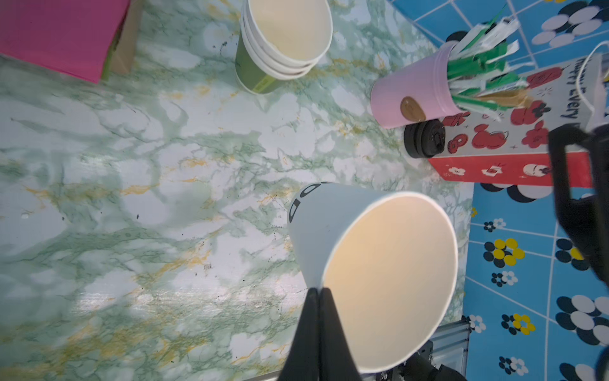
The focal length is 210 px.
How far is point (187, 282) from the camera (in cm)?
28.4
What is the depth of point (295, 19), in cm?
24.7
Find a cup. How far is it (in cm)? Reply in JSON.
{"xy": [411, 97], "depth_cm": 37.5}
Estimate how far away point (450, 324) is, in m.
0.644
